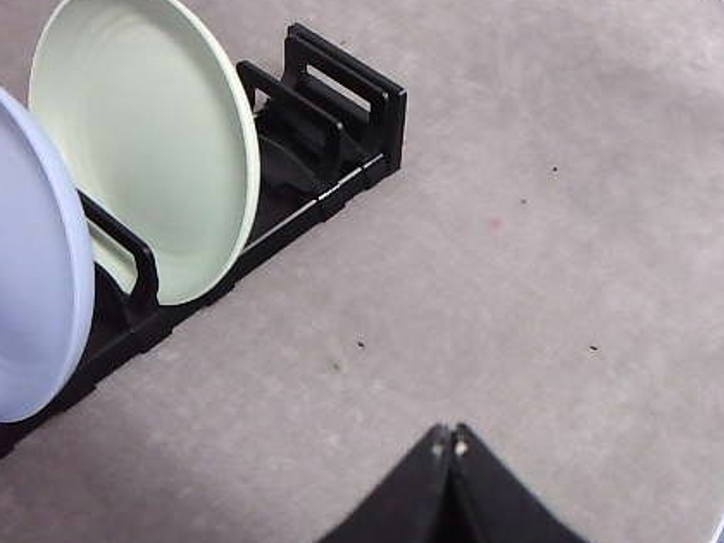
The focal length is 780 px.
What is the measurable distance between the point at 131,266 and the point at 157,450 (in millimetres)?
125

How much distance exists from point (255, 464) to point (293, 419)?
0.120 ft

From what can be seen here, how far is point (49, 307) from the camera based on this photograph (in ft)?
1.478

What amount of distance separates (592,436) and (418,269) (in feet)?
0.577

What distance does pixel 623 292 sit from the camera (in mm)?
573

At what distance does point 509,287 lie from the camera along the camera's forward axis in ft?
1.876

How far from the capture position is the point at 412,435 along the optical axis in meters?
0.492

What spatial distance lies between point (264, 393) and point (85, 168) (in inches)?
7.99

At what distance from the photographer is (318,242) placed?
597 millimetres

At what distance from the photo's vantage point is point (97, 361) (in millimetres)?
505

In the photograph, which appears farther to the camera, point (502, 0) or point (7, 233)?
point (502, 0)

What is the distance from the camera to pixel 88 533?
45.2cm

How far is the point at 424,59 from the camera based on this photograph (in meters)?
0.749

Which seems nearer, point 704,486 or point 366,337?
point 704,486

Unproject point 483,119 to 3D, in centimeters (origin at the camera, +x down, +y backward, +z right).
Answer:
(-13.6, -69.6, 10.8)

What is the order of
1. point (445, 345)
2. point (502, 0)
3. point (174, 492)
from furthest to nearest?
point (502, 0) → point (445, 345) → point (174, 492)

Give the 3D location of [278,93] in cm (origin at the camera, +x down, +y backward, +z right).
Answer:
(-13.3, -60.0, -6.1)
